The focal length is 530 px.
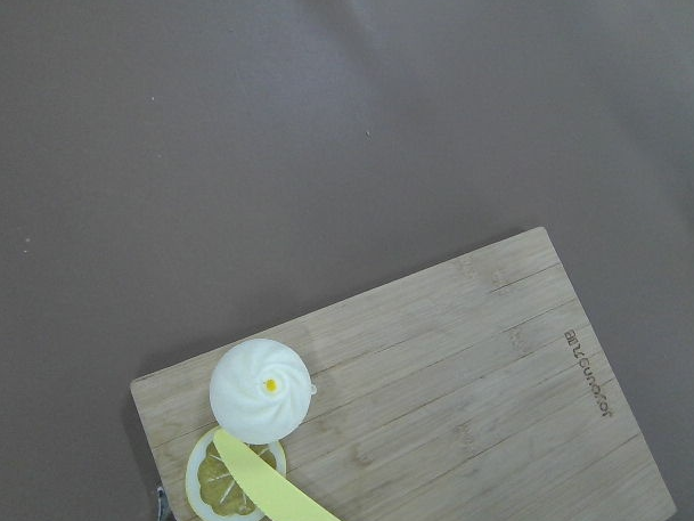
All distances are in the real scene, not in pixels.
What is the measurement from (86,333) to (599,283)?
1.300 ft

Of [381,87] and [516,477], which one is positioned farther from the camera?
[381,87]

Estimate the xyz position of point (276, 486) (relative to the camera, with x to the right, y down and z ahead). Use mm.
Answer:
(-41, 130, 305)

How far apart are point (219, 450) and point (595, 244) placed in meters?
0.352

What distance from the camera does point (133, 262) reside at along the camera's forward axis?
33.8cm

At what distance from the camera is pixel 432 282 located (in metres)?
0.393

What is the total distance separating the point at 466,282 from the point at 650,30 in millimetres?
390

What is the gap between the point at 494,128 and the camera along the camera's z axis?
18.23 inches

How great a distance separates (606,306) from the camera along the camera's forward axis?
0.447m

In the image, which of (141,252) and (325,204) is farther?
(325,204)

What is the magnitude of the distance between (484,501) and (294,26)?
0.382 meters

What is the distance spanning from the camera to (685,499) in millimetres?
416

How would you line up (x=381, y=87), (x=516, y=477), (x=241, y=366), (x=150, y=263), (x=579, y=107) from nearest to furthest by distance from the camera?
1. (x=241, y=366)
2. (x=150, y=263)
3. (x=516, y=477)
4. (x=381, y=87)
5. (x=579, y=107)

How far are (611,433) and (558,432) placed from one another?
0.160 ft

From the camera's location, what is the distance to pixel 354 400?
0.345m

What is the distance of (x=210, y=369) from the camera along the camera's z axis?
1.050 feet

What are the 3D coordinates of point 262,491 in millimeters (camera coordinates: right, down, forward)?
(-48, 133, 303)

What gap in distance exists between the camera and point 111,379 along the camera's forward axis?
1.034 feet

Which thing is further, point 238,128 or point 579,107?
point 579,107

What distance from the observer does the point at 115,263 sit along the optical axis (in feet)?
1.098

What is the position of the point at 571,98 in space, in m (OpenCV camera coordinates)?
(0.212, -0.153, 0.502)

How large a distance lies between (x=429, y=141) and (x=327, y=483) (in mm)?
273

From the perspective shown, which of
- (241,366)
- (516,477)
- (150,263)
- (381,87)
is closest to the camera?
(241,366)
